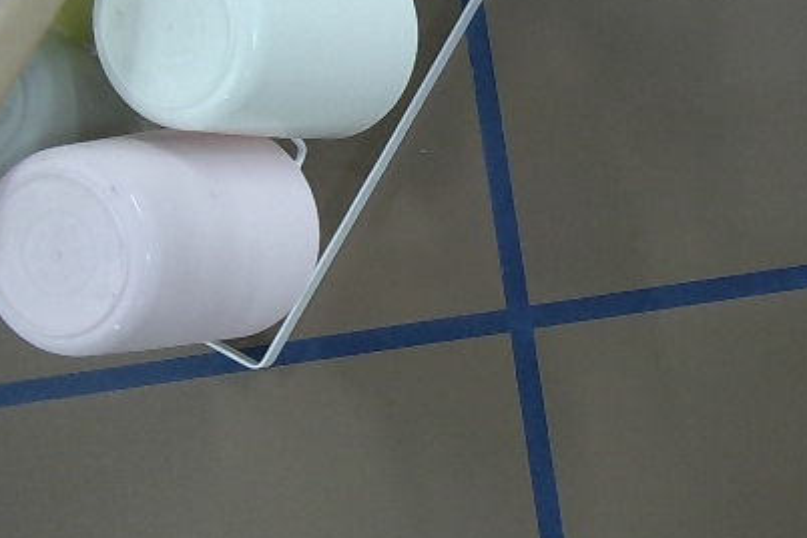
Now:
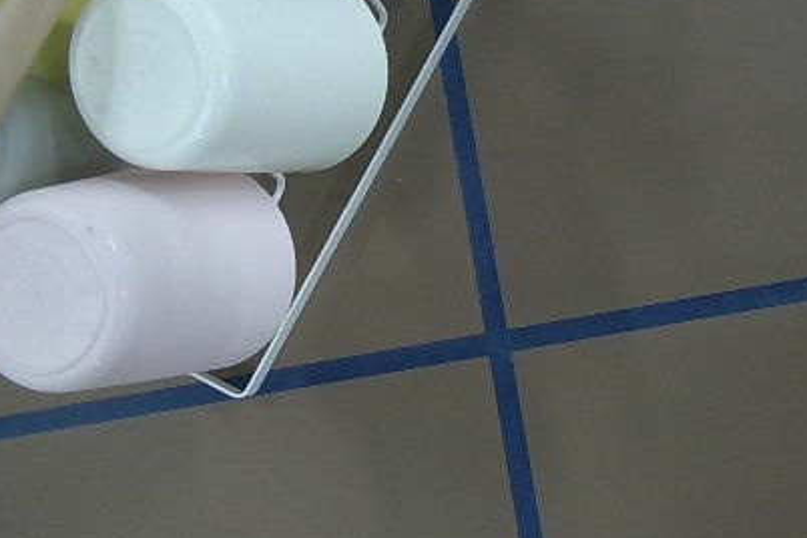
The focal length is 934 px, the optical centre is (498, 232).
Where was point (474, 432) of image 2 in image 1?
[494, 409]
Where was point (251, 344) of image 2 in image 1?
[270, 313]
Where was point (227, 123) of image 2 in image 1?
[256, 83]
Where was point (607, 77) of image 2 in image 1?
[637, 50]
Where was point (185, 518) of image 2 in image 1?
[199, 489]
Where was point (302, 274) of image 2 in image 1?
[323, 243]
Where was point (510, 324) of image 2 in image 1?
[533, 300]
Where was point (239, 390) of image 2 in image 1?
[256, 361]
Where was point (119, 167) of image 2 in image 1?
[142, 127]
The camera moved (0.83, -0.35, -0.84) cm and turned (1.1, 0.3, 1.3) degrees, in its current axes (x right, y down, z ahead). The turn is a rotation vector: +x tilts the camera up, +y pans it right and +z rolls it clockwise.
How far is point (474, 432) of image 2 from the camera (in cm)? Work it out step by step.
In image 1: (494, 409)
Lens distortion: small
With the camera's turn undone = (494, 409) rotated by (-1.1, -0.3, -1.3) degrees = (493, 428)
Parallax in x = 493 - 474 = 19 px
Pixels from centre = 493 - 498 = -5 px
Depth = (focal length * move right - pixels from centre * move ahead) / parallax = (934 * 0.83 - (-5) * (-0.84)) / 19 = (775.22 - 4.2) / 19 = 771.02 / 19 = 40.6 cm
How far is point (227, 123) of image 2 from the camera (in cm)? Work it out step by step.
In image 1: (256, 83)
Lens distortion: small
With the camera's turn undone = (256, 83) rotated by (-1.1, -0.3, -1.3) degrees = (248, 107)
Parallax in x = 248 - 227 = 21 px
Pixels from centre = 248 - 498 = -250 px
Depth = (focal length * move right - pixels from centre * move ahead) / parallax = (934 * 0.83 - (-250) * (-0.84)) / 21 = (775.22 - 210) / 21 = 565.22 / 21 = 26.9 cm
